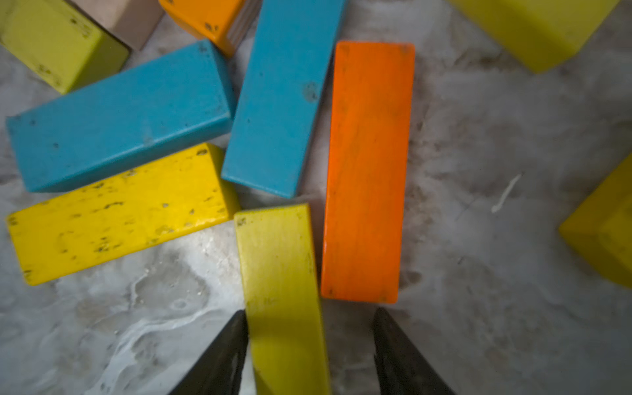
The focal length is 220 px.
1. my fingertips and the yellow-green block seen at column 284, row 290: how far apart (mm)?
22
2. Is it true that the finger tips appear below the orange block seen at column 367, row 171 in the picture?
yes
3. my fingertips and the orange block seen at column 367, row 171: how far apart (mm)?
64
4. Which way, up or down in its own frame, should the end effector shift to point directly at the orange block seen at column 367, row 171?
up
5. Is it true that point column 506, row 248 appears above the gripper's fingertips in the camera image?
yes
